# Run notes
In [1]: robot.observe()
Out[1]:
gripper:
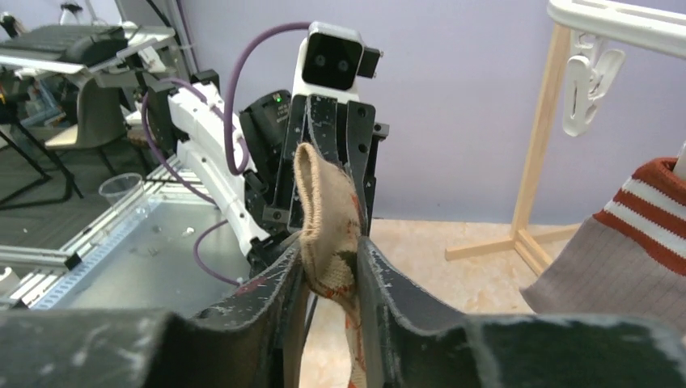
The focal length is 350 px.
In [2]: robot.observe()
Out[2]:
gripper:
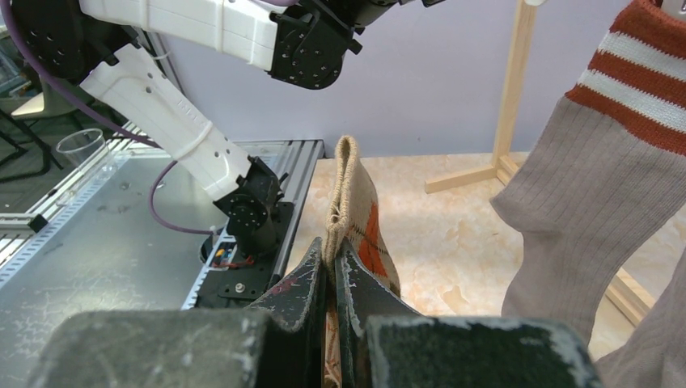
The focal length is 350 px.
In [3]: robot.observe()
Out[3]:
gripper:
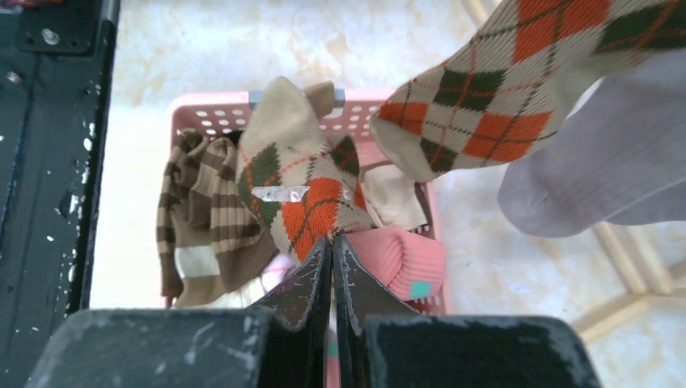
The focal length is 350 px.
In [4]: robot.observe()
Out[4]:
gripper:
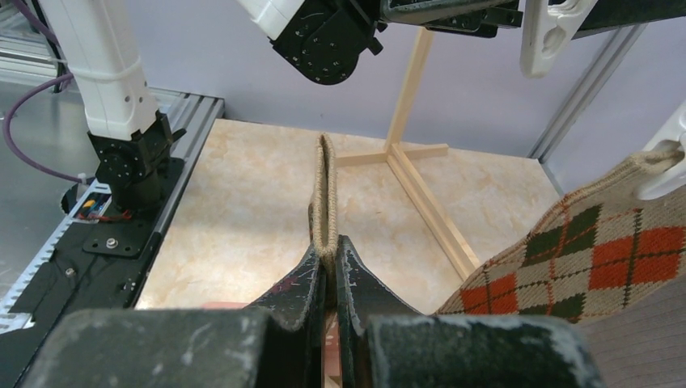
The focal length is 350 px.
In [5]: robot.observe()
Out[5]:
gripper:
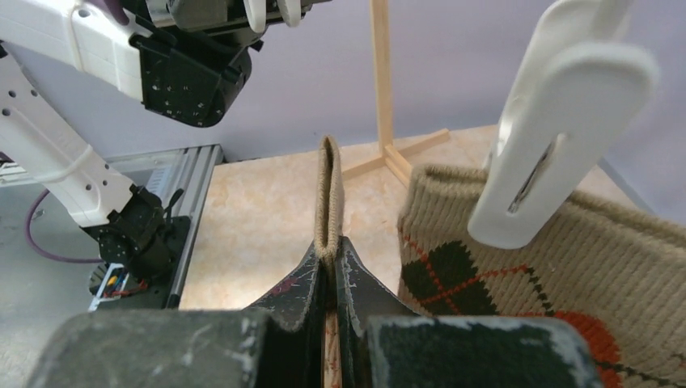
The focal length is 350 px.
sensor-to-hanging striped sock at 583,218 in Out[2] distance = 0.212 metres
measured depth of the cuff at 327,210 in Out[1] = 0.135 metres
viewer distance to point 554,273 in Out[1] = 0.262 metres
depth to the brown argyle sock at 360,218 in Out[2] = 0.143 metres
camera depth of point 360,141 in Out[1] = 0.238 metres
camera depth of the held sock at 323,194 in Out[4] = 0.135 metres
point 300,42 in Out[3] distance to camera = 0.401 metres
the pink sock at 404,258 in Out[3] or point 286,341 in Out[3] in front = point 286,341 in Out[3]
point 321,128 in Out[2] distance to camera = 0.769 metres
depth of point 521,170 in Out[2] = 0.234 metres
